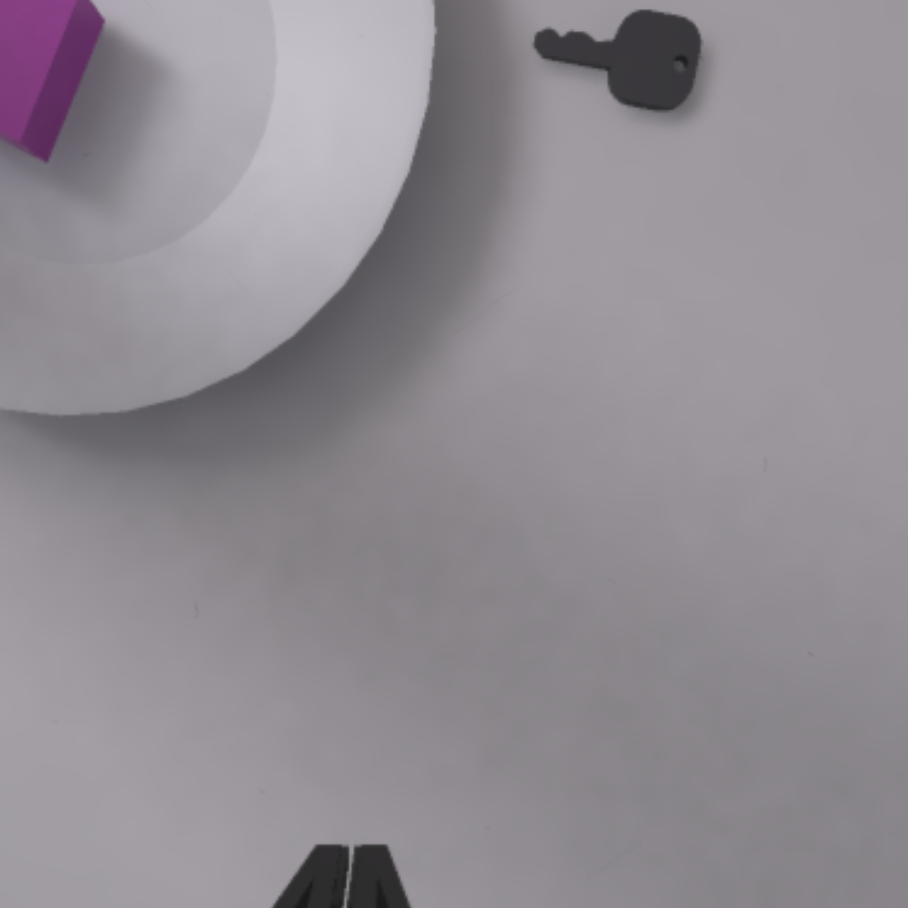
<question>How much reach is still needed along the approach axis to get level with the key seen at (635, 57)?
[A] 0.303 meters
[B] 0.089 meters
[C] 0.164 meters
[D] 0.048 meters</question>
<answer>[B]</answer>
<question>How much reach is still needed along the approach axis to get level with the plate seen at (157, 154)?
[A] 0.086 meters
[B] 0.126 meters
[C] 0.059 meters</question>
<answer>[A]</answer>
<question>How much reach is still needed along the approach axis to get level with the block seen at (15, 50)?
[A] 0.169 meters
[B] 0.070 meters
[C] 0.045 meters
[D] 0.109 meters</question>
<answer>[B]</answer>
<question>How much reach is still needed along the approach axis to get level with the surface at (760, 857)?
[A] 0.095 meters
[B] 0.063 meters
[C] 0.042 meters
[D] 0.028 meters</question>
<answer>[A]</answer>
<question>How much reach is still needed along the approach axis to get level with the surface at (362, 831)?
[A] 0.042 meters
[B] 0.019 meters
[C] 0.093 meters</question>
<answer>[C]</answer>
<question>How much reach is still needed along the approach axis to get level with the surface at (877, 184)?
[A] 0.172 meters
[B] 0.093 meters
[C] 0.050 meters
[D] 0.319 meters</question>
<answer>[B]</answer>
